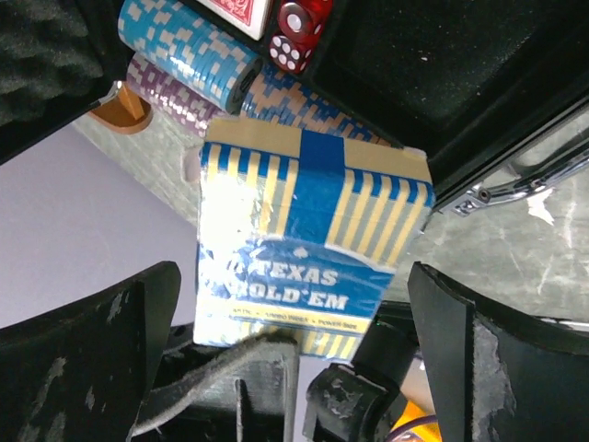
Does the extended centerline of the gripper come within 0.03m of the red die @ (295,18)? nope
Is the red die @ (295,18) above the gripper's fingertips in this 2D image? yep
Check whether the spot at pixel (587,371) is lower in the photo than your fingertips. yep
